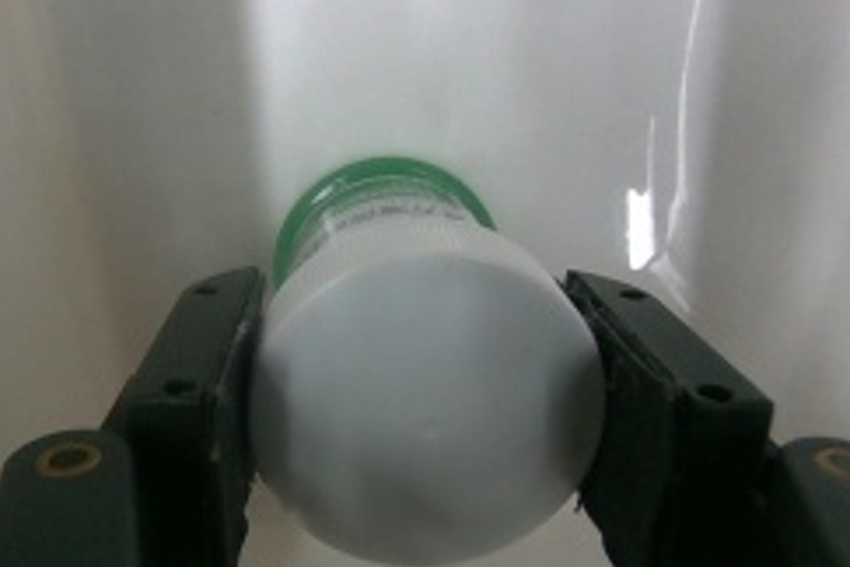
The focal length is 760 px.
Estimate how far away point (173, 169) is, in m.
0.130
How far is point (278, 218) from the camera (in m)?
0.133
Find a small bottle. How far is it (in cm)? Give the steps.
Pixel: (425, 411)
Endpoints: (278, 491), (531, 260)
Size in pixels = √((531 − 278)² + (491 − 260)²) = 343 px
Physical size ≈ 3.9 cm
Depth = focal length × physical size ÷ size in pixels = 760 × 3.9 ÷ 343 = 8.6 cm
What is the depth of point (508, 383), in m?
0.084
